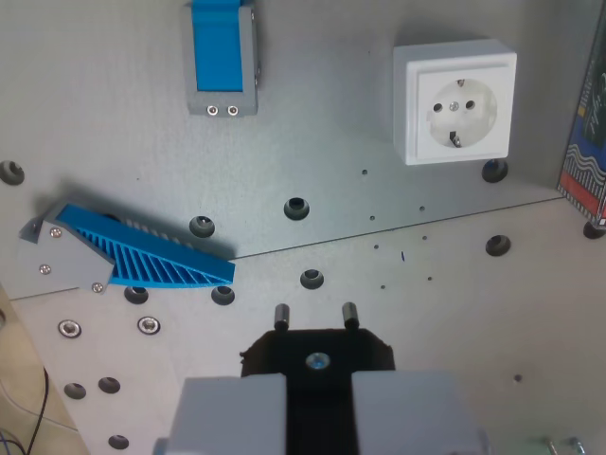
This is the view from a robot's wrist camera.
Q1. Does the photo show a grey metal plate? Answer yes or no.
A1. Yes.

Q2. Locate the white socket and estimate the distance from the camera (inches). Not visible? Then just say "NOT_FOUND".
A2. (455, 102), 13.6 inches

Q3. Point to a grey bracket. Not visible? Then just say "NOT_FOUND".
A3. (64, 259)

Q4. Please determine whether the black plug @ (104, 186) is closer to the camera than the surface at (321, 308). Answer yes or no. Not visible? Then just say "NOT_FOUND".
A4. NOT_FOUND

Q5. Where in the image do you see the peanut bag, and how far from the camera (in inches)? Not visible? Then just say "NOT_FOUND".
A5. NOT_FOUND

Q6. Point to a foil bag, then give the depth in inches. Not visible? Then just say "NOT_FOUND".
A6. NOT_FOUND

